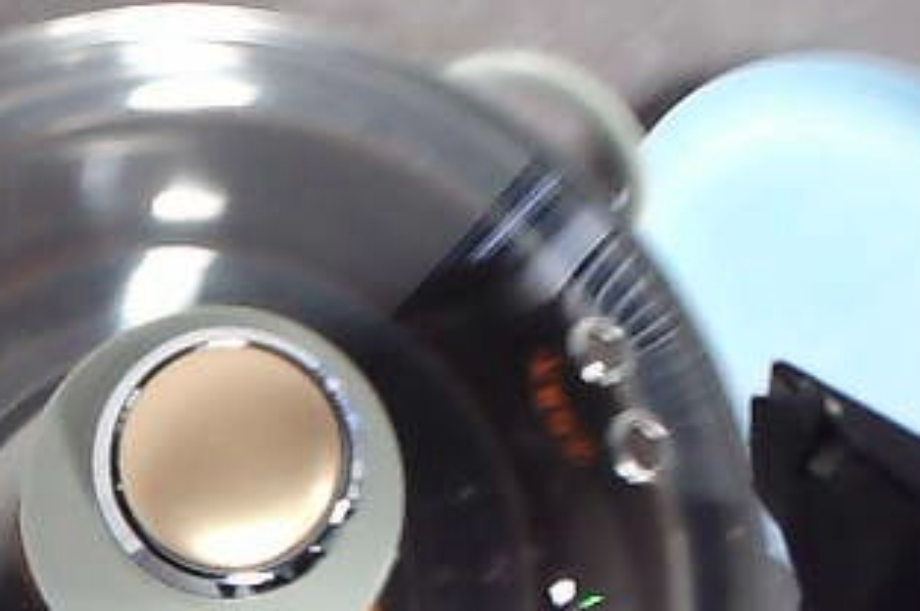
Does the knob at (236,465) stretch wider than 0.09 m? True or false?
false

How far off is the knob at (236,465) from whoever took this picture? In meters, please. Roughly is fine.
0.23 m

